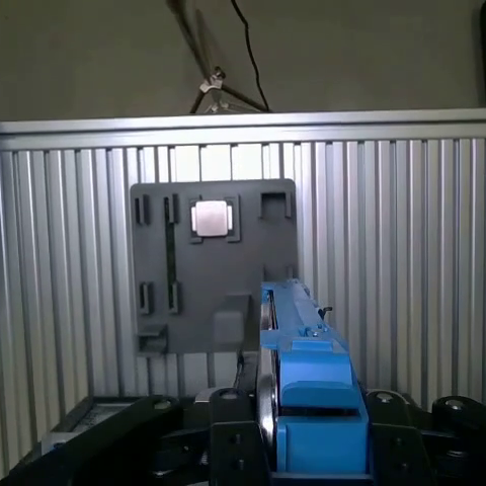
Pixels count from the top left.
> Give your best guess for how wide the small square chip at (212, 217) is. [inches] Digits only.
2.0
